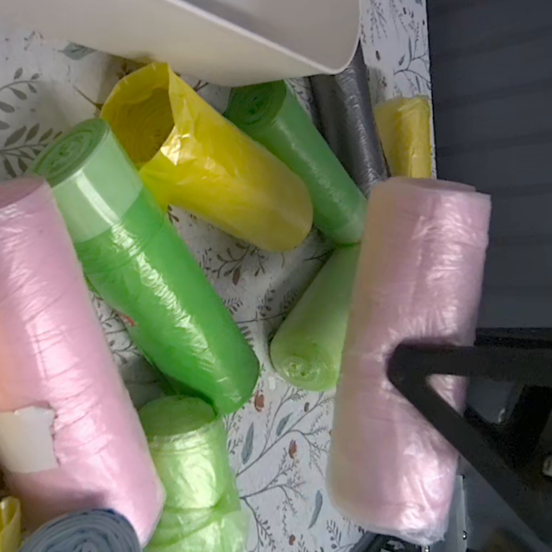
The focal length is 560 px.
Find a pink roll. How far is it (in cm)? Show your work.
Location: (421, 266)
Edges: (383, 532), (430, 179)
Span in pixels = √((430 - 383)² + (532 - 179)²) = 356 px
Actual span ≈ 13.5 cm
Distance from the camera = focal length × actual span / span in pixels = 560 × 13.5 / 356 = 21.2 cm
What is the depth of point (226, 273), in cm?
33.9
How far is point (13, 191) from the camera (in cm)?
18.0
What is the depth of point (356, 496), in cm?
23.5
